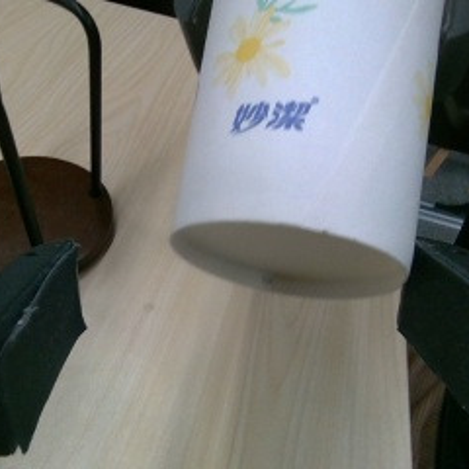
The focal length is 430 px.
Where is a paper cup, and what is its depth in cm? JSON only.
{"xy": [301, 194], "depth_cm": 8.0}
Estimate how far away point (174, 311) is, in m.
0.244
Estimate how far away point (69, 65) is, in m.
0.409
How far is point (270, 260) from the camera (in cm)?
10.3
